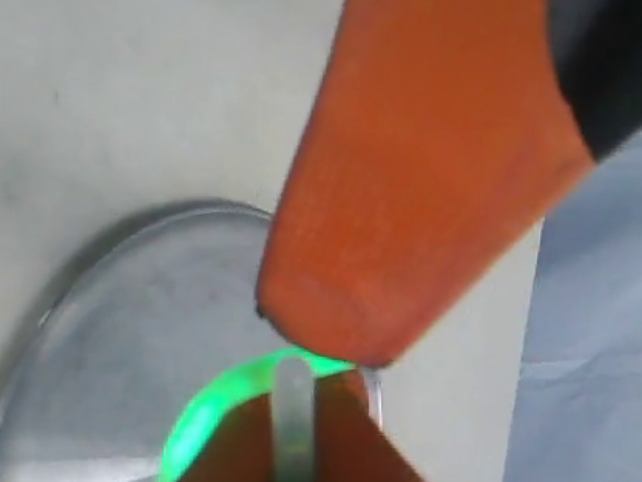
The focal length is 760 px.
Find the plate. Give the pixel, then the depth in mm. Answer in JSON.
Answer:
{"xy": [85, 383], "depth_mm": 329}

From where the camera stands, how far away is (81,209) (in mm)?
334

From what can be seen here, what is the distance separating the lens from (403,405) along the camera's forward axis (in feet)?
1.63

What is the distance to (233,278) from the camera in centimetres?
39.1

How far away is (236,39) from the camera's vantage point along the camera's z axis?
409 mm

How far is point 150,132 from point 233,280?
86mm

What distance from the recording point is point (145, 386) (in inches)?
13.82

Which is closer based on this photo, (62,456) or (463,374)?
(62,456)

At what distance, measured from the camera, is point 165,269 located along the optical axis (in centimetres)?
36.1

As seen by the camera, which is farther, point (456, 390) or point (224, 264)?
point (456, 390)

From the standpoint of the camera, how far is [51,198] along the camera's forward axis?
324 millimetres

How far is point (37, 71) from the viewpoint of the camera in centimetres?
32.2

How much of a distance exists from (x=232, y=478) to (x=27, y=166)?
0.27 meters

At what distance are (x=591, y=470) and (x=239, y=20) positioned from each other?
63.5 centimetres

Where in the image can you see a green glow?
(198,424)

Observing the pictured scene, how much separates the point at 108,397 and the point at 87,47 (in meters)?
0.16

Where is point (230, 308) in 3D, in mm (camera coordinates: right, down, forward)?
(-46, 34, 389)

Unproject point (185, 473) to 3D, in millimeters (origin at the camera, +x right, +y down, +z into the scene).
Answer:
(-15, 25, 84)

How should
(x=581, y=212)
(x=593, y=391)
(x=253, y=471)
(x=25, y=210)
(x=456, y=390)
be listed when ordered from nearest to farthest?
(x=253, y=471)
(x=25, y=210)
(x=456, y=390)
(x=593, y=391)
(x=581, y=212)
